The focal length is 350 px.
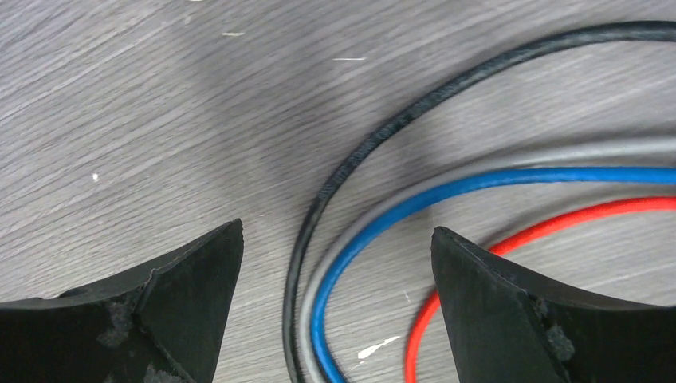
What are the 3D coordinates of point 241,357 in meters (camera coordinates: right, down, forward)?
(-0.057, 0.094, 0.196)

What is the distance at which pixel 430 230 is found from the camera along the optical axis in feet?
0.53

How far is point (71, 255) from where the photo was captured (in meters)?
0.18

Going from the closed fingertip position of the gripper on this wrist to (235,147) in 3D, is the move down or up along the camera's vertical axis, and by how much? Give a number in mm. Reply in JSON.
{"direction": "up", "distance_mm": 37}

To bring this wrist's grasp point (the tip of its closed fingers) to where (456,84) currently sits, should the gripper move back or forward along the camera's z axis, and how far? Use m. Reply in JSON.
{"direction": "back", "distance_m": 0.018}

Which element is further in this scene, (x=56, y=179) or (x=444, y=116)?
(x=56, y=179)

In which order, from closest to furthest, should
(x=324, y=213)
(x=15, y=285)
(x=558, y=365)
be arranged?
(x=558, y=365), (x=324, y=213), (x=15, y=285)

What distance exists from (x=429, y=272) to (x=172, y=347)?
117 millimetres

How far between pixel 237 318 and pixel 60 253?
0.10m

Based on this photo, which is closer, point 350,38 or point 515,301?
point 515,301

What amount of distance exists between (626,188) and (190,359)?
0.18m

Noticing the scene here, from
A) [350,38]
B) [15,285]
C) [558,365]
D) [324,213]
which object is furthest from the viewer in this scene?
[15,285]

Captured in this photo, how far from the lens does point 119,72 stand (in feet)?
0.48

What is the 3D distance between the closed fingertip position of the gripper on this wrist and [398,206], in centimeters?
3.1

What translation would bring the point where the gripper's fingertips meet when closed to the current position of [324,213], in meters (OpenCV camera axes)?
(-0.004, -0.007, 0.011)

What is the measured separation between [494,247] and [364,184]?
0.07 metres

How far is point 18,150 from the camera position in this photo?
16.1 cm

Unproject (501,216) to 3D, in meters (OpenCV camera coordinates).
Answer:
(0.073, 0.011, 0.156)

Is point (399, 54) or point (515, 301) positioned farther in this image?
point (399, 54)

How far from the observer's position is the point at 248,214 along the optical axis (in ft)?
0.54

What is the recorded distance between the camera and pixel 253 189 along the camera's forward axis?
159 mm

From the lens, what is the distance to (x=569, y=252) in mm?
159

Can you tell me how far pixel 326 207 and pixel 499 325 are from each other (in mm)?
91

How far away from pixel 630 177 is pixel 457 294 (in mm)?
89

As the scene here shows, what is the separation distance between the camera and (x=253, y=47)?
5.45 inches

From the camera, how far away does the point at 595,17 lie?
0.415 feet

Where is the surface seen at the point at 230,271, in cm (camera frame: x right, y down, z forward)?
(-4.3, 3.1, 13.5)
